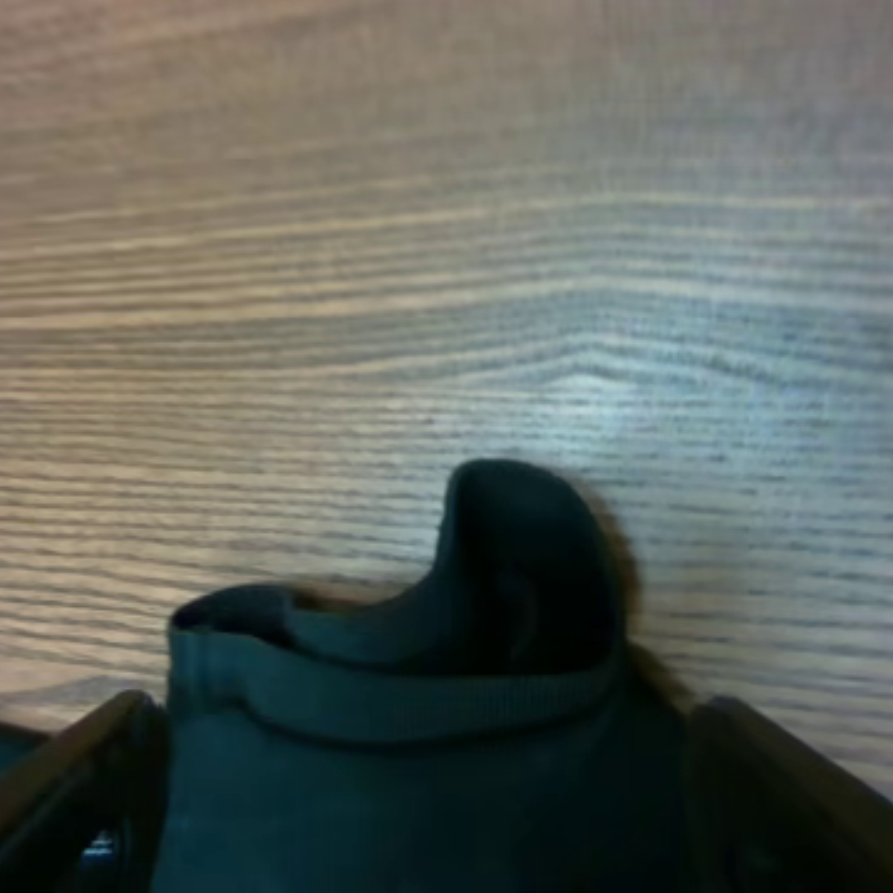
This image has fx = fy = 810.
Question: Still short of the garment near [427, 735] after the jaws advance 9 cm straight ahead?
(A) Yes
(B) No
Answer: (B) No

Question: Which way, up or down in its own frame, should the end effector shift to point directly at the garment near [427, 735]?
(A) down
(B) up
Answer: (A) down

